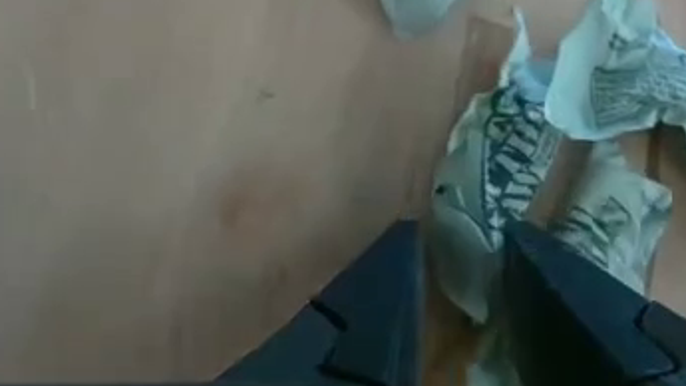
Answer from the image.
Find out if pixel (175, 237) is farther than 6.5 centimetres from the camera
yep
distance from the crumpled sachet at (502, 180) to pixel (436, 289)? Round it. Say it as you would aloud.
two centimetres
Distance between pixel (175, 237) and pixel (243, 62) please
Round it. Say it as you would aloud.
three centimetres
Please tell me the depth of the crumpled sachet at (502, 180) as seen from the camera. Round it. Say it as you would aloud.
eleven centimetres
